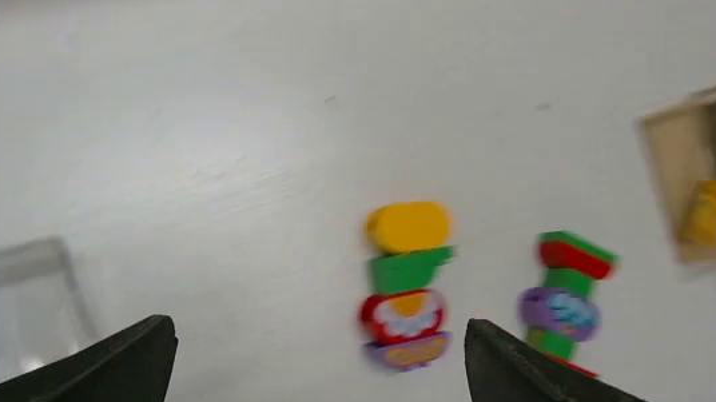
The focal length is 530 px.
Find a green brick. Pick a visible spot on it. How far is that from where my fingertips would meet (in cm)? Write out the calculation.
Where the fingertips would meet: at (317, 329), depth ≈ 14.9 cm
Green brick: at (576, 282), depth ≈ 45.8 cm
Ahead = object depth - fingertip depth = 45.8 - 14.9 = 30.9 cm
Right of the fingertips ≈ 21.6 cm
Down from the fingertips ≈ -0.7 cm
Total distance = sqrt(ahead^2 + right^2 + down^2) = sqrt(30.9^2 + 21.6^2 + (-0.7)^2) = 37.7 cm
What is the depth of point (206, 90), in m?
0.400
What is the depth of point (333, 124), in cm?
42.9
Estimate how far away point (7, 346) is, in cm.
35.8
